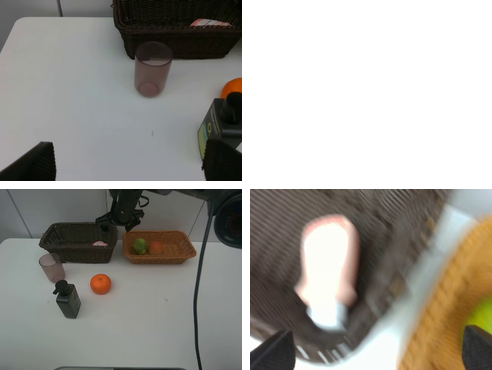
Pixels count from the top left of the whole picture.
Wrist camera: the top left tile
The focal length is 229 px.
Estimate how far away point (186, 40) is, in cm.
48.6
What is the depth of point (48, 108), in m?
0.449
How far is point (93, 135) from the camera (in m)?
0.413
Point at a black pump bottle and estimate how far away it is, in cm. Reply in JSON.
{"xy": [221, 126], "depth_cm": 30.6}
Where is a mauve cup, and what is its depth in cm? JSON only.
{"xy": [152, 69], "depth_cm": 39.9}
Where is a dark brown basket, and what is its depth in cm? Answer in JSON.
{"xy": [178, 34], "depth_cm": 46.7}
